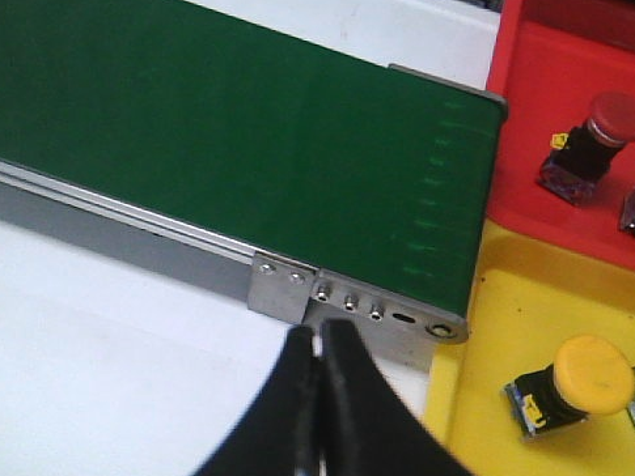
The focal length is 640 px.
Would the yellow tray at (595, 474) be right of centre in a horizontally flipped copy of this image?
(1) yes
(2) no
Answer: 2
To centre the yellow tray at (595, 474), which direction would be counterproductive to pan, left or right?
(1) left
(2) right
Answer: 1
